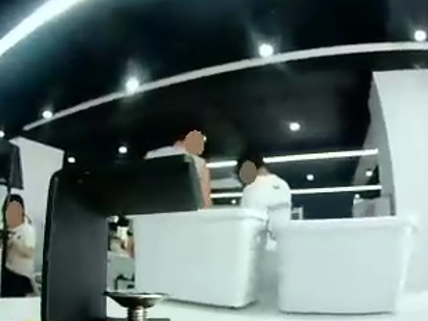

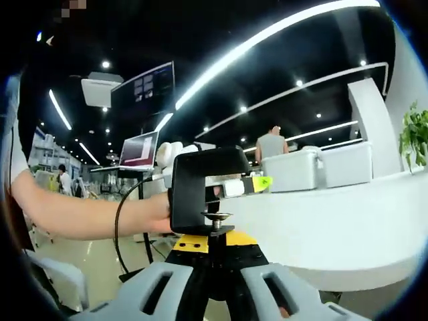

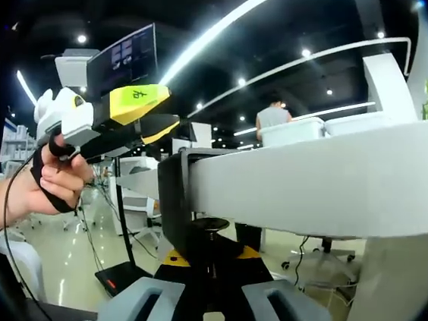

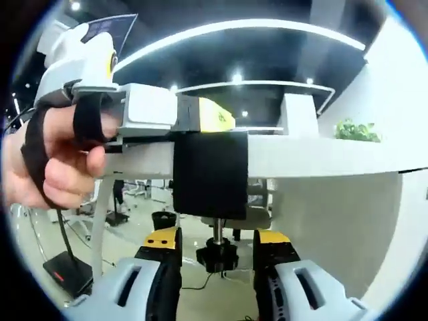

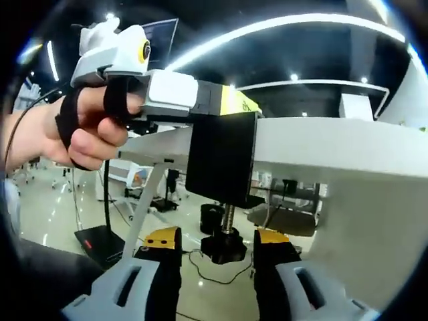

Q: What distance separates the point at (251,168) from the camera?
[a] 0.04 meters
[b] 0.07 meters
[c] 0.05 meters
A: [b]
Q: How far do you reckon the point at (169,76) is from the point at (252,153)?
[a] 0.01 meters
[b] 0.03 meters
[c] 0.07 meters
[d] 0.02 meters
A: [c]
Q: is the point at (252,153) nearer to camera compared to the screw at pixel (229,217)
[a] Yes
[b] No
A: [a]
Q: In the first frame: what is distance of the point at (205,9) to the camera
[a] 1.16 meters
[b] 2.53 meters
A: [b]
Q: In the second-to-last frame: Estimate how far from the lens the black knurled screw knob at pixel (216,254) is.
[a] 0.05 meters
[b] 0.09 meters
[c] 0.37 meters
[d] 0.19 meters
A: [b]
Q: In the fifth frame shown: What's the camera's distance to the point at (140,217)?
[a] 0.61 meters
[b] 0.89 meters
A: [a]
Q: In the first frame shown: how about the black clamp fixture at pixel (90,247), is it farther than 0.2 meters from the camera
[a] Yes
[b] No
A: [b]
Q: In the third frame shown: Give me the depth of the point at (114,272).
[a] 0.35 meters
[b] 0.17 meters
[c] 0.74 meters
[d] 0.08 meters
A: [c]
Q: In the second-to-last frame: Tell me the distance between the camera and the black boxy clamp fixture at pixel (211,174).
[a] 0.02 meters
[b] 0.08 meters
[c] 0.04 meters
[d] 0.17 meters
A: [b]
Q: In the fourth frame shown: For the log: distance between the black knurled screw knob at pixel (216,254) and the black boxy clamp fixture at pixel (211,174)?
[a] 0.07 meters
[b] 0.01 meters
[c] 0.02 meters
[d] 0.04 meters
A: [a]
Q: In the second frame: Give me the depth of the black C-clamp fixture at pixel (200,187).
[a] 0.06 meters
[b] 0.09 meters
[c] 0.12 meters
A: [c]
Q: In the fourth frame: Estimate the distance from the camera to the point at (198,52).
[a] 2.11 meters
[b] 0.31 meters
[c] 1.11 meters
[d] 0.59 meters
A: [a]
